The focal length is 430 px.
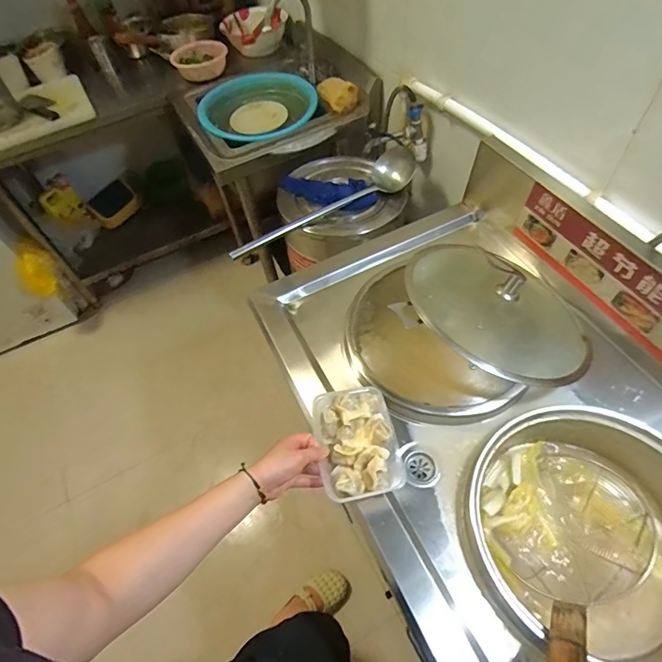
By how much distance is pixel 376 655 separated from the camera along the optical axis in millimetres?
1137

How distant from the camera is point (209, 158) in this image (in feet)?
3.641

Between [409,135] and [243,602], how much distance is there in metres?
1.380

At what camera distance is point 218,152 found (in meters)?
1.175

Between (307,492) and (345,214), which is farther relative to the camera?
(307,492)

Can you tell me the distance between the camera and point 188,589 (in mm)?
1245

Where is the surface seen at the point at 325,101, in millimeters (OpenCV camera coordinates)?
(-16, -642, 1191)

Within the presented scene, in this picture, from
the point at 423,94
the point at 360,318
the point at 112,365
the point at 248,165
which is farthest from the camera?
the point at 112,365

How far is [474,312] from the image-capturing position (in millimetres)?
664

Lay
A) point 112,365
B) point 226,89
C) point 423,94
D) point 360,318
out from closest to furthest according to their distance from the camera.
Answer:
point 360,318 → point 423,94 → point 226,89 → point 112,365

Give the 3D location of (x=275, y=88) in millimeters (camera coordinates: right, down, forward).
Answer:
(-173, -750, 1314)

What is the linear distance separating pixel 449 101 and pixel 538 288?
0.456 m

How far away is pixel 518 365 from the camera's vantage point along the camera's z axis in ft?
2.039

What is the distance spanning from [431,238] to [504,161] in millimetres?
190

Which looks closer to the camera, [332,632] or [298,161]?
[332,632]

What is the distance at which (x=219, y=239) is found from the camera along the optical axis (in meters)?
1.814

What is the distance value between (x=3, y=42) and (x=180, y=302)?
969 millimetres

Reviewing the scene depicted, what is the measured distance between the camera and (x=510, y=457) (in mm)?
694

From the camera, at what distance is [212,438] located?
4.697 feet

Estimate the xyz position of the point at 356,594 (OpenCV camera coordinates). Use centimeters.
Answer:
(7.4, 76.0, 122.7)

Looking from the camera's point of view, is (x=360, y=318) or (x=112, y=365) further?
(x=112, y=365)

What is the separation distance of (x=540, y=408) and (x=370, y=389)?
263 mm

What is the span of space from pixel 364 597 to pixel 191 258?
4.667ft
